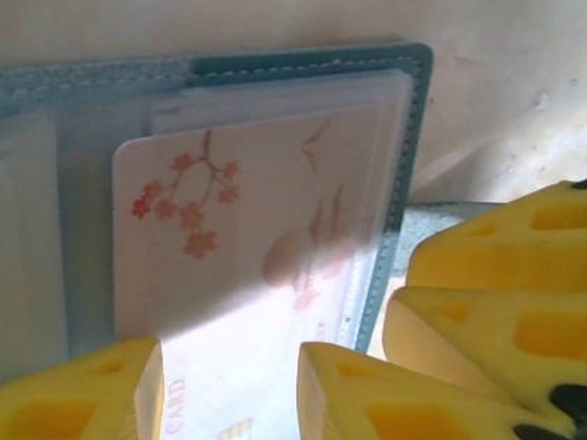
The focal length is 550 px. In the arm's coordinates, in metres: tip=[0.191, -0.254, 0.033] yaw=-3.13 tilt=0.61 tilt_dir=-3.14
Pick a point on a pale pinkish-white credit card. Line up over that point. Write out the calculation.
Pale pinkish-white credit card: pixel (246, 220)
Where the gripper would land: (200, 332)
Error right in the picture ≈ 0.010 m
Error up in the picture ≈ 0.021 m
Picture right, in the arm's axes = (cos(yaw), sin(yaw)) = (cos(-3.13), sin(-3.13)) = (-1.000, -0.012)
Picture up, in the arm's axes = (-sin(yaw), cos(yaw)) = (0.012, -1.000)
Move = error right × picture right + error up × picture up = 0.010 × (-1.000, -0.012) + 0.021 × (0.012, -1.000) = (-0.010, -0.021) m
Goal = tip + move = (0.191, -0.254) + (-0.010, -0.021) = (0.181, -0.275) m
Length of the move = √((-0.010)² + (-0.021)²) = 0.023 m
Lined up before the move (within 0.02 m)? 0.023 ≥ 0.02, so no
